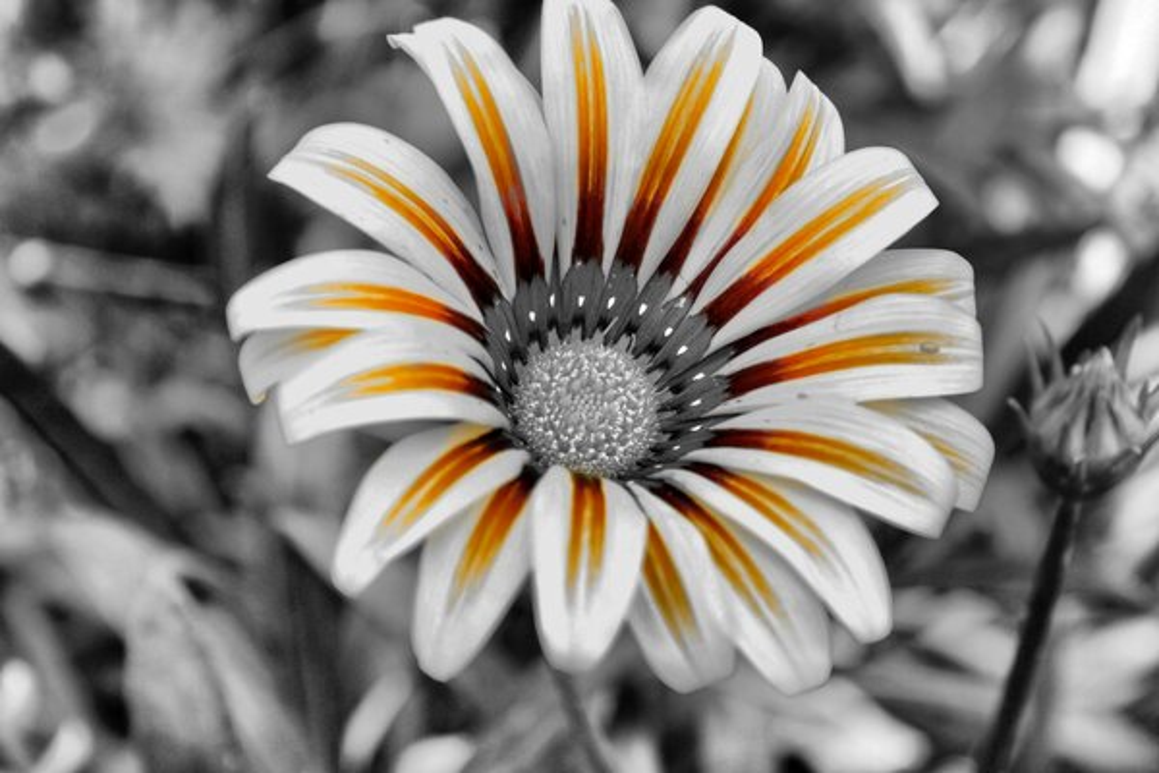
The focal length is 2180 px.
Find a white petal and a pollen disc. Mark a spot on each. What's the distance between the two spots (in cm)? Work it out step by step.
White petal: at (495, 140), depth ≈ 21.7 cm
Pollen disc: at (586, 408), depth ≈ 24.1 cm
Gap across the image ≈ 2.9 cm
Depth gap = 24.1 - 21.7 = 2.4 cm
Straight-line distance = √(gap across the image² + depth gap²) = √(2.9² + 2.4²) = 3.8 cm
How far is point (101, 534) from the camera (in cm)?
28.5
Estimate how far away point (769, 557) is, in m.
0.205
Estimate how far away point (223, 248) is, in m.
0.292
